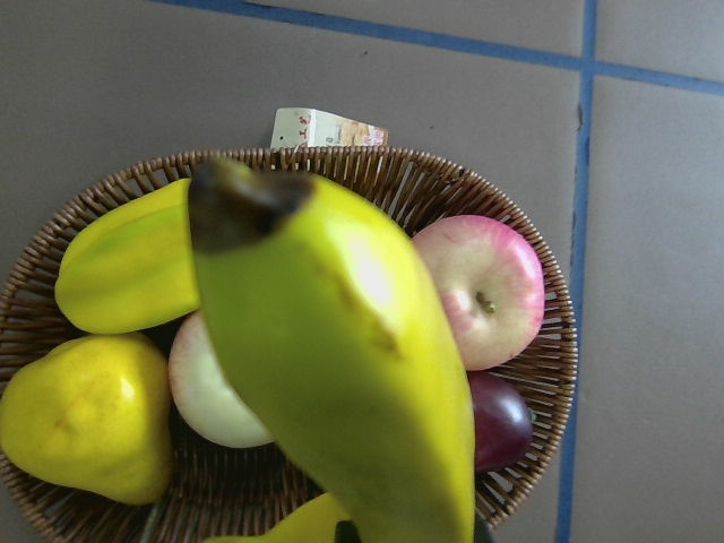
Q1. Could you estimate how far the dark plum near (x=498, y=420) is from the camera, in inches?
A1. 10.7 in.

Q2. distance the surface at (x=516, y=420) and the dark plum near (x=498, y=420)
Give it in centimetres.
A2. 1.1 cm.

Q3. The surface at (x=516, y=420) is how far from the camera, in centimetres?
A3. 27.5 cm.

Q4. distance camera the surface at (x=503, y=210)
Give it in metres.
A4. 0.303 m.

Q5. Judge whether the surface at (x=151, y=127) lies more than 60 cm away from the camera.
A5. No.

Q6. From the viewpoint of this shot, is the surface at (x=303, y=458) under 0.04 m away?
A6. No.

